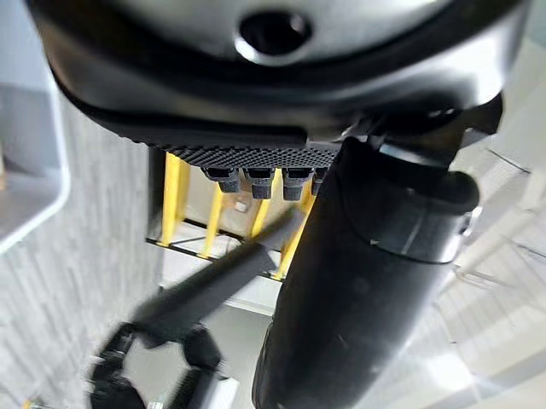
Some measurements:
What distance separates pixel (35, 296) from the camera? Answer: 108.6 cm.
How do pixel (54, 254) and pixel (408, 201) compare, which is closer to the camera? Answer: Pixel (408, 201) is nearer the lens.
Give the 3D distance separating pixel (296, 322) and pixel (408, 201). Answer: My estimate is 4.8 cm.
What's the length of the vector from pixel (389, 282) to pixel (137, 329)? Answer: approx 29.7 cm
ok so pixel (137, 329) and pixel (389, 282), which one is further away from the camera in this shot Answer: It's pixel (137, 329).
